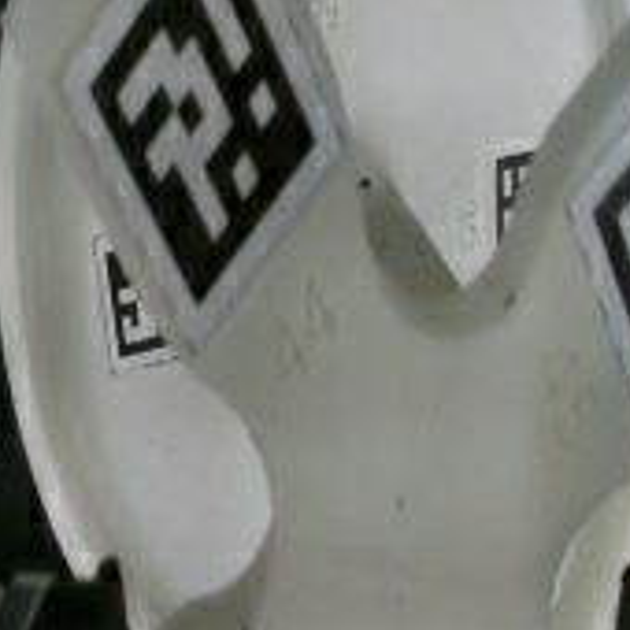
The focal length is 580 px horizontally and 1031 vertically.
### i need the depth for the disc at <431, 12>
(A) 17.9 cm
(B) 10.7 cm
(A) 17.9 cm

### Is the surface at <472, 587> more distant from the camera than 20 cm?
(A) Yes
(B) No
(B) No

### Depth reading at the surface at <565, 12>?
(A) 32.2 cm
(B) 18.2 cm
(B) 18.2 cm

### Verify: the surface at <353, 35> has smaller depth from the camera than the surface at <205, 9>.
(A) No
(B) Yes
(A) No

